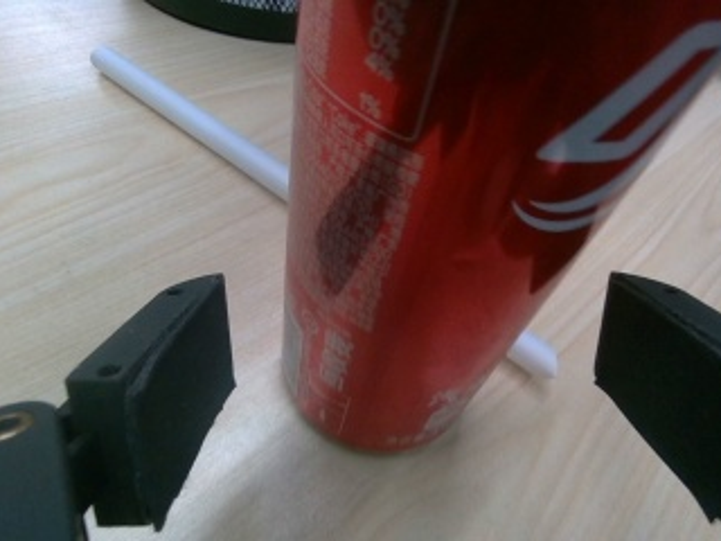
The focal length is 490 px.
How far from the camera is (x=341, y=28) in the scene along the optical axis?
63 millimetres

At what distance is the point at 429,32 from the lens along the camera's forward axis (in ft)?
0.187

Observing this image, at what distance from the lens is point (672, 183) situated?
0.245 meters

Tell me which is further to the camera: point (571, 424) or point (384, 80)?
point (571, 424)

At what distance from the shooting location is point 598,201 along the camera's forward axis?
7.2cm

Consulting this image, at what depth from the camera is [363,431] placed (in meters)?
0.124

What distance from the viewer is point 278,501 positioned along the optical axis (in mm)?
125

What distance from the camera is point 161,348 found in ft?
0.230

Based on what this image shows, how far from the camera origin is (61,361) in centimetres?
14.0

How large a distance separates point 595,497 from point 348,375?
0.283ft

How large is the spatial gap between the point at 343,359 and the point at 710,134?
0.960 feet

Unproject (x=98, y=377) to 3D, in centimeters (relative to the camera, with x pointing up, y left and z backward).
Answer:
(-1.3, 3.3, -6.2)

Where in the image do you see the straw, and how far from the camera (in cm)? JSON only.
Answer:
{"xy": [194, 120], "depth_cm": 20.4}

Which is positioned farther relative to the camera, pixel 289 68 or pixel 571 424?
pixel 289 68

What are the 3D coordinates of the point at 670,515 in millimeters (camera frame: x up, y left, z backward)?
(-70, -89, -138)

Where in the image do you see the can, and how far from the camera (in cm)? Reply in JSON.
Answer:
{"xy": [454, 204], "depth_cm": 7.2}

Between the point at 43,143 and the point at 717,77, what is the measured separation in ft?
1.346

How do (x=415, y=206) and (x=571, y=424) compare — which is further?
(x=571, y=424)

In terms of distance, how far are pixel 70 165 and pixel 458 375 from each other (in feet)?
0.552
